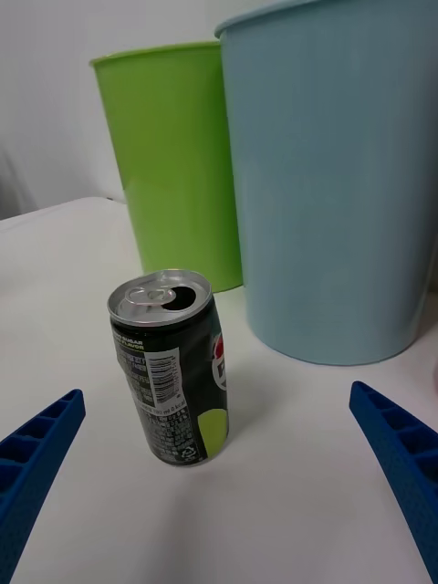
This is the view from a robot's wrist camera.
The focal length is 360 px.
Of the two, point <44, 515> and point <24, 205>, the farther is point <24, 205>.
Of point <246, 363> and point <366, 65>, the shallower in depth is point <366, 65>.
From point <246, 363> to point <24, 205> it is 135 centimetres.
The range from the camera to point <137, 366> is 17 centimetres.
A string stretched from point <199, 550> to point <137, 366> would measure 9 centimetres.
